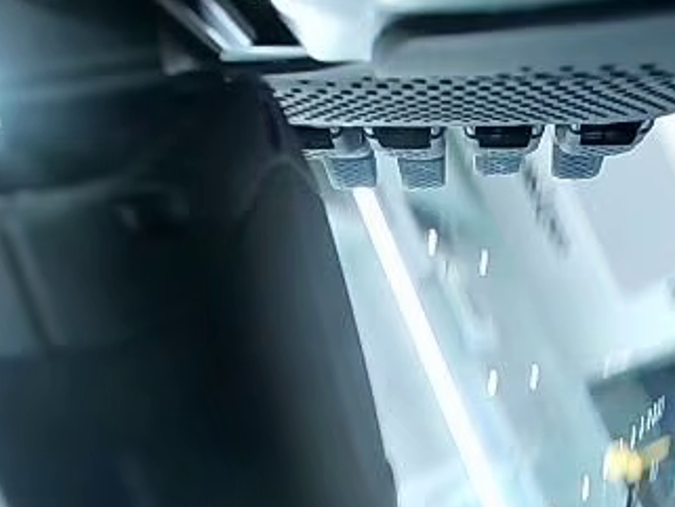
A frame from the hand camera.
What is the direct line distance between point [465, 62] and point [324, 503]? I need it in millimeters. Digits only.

46

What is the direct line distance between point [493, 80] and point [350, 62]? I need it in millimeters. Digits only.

17

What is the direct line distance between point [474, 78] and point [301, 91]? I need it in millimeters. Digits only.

19

